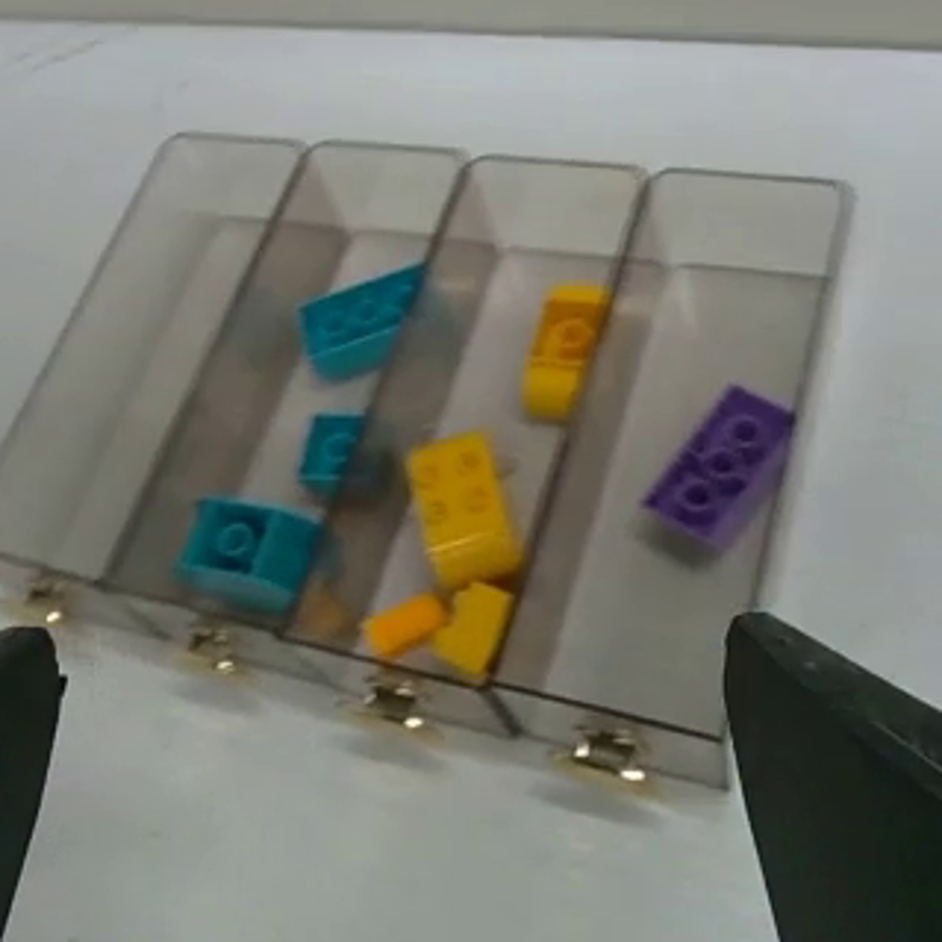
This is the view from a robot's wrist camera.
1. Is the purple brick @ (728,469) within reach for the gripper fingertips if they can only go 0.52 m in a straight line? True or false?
true
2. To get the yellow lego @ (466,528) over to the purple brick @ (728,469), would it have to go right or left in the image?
right
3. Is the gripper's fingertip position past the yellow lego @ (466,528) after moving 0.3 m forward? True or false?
true
